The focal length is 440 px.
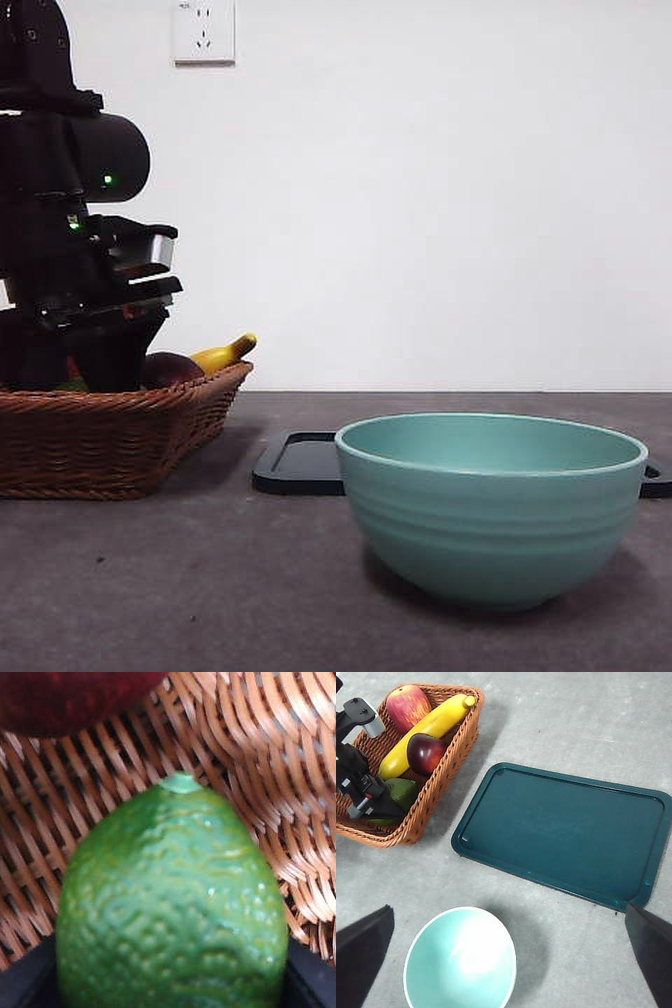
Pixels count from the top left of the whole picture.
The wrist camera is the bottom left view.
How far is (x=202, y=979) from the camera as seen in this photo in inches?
3.11

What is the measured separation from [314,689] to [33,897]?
0.101 m

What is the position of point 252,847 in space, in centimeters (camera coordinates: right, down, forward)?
(1.7, 0.2, 9.1)

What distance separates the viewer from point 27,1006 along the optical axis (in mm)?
86

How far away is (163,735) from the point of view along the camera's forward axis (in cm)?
13.2

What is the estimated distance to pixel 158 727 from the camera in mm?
131

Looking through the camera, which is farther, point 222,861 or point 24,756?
point 24,756

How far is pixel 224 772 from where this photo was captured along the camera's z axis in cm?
13.5

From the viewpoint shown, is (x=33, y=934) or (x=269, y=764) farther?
(x=33, y=934)

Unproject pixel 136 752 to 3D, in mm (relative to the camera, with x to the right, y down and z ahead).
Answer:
(-9, -27, 133)

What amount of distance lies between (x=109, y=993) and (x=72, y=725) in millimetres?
55

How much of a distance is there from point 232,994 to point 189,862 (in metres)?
0.025

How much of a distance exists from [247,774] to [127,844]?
0.185 ft

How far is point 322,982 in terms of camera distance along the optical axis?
0.287ft

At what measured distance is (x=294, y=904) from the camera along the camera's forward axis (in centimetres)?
14.4

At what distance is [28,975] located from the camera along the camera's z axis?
0.093m

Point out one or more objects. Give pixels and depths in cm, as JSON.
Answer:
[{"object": "avocado", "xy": [171, 923], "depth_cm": 7.7}]

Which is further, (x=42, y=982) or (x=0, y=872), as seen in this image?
(x=0, y=872)
